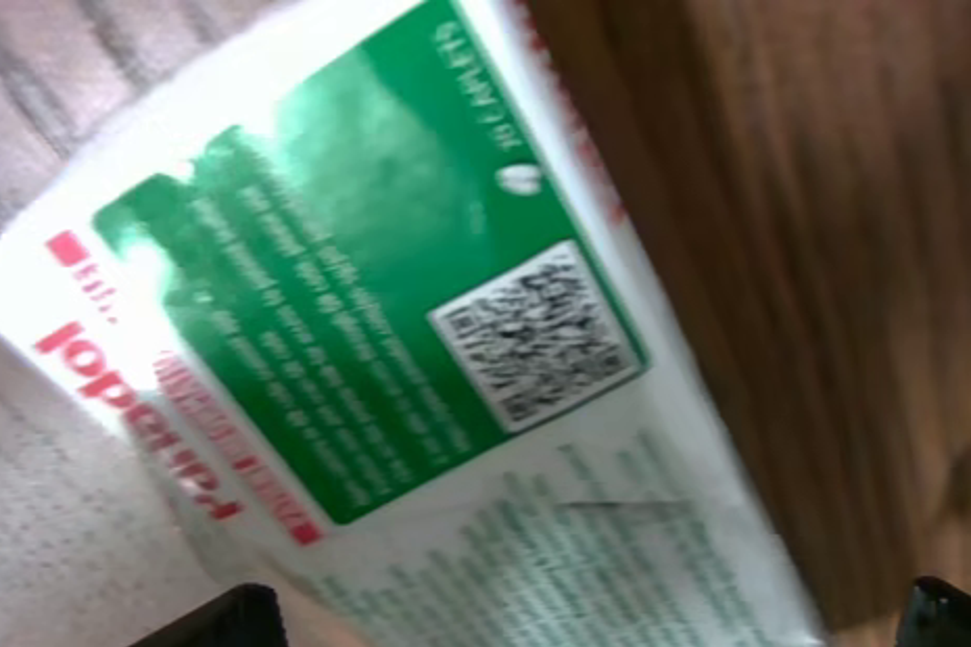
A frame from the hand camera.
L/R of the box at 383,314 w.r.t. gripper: left
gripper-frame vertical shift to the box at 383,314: up 5.1 cm
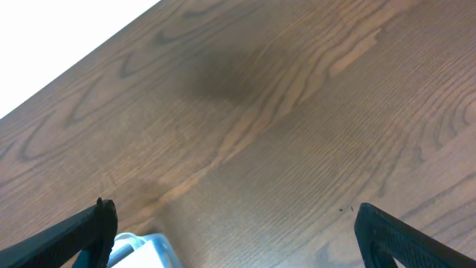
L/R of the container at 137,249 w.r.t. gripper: left
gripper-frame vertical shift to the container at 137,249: down 22.1 cm
